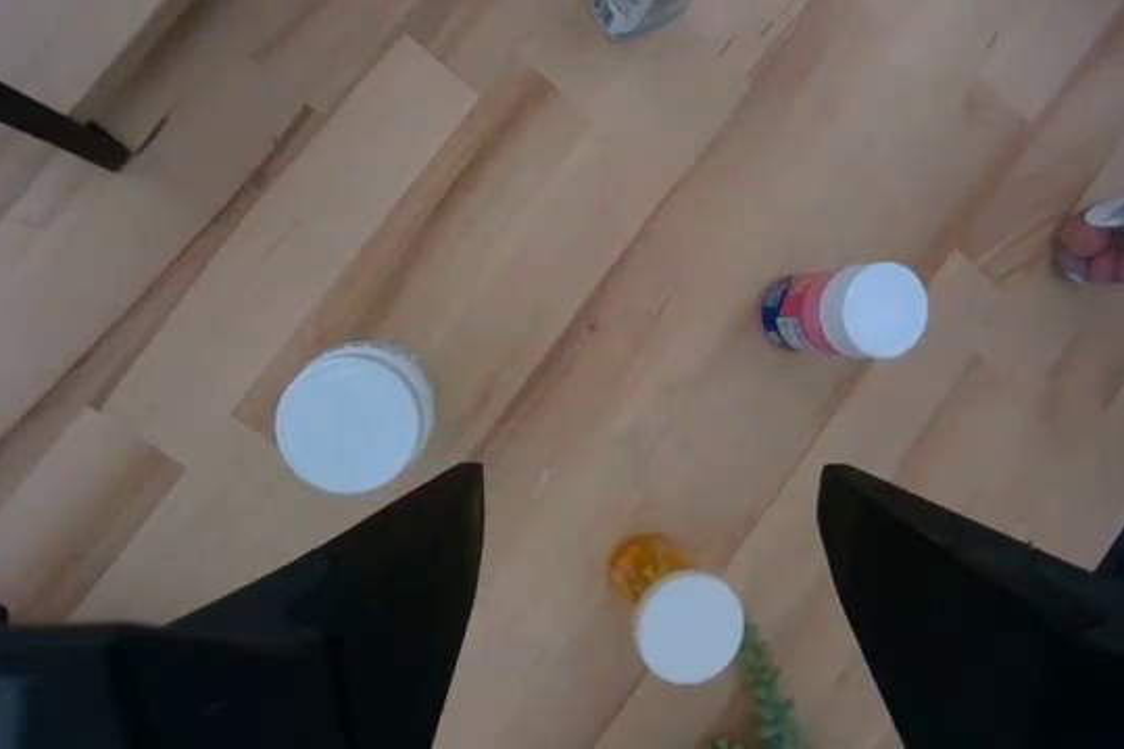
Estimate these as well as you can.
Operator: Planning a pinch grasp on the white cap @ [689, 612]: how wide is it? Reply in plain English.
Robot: It measures about 1.8 inches.
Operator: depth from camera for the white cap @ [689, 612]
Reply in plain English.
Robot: The camera is 10.8 inches from the white cap @ [689, 612].
